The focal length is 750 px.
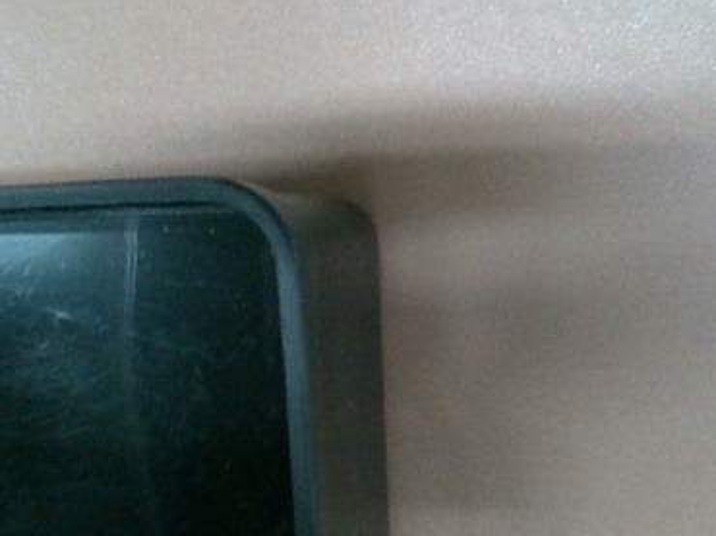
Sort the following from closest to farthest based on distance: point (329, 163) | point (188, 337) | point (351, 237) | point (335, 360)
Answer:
point (335, 360)
point (351, 237)
point (329, 163)
point (188, 337)

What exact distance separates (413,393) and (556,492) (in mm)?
51

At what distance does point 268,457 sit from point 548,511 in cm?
8.7

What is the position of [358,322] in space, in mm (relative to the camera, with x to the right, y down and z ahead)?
(0, 13, 182)

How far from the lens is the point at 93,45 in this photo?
215mm

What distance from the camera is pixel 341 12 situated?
0.20m

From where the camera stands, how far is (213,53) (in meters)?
0.21

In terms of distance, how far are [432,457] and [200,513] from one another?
0.262 feet

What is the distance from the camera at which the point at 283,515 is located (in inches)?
9.14

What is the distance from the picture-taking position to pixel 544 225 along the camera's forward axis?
0.20m

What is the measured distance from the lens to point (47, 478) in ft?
0.83

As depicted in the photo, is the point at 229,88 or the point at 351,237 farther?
the point at 229,88

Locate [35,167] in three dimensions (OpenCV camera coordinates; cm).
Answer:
(-9.7, -3.0, 22.8)

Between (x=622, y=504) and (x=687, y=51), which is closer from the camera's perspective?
(x=687, y=51)

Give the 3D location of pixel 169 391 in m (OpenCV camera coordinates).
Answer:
(-0.059, 0.039, 0.235)

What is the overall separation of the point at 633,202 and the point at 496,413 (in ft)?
0.23

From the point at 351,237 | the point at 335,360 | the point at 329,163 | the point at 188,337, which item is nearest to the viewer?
the point at 335,360

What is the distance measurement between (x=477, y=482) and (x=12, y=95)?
0.587 feet

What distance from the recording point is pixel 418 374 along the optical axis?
217mm

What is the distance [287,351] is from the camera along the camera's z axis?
0.13m

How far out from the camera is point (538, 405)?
21.0cm

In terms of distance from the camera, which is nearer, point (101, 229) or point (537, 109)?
point (537, 109)

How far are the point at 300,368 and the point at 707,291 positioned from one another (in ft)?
0.39
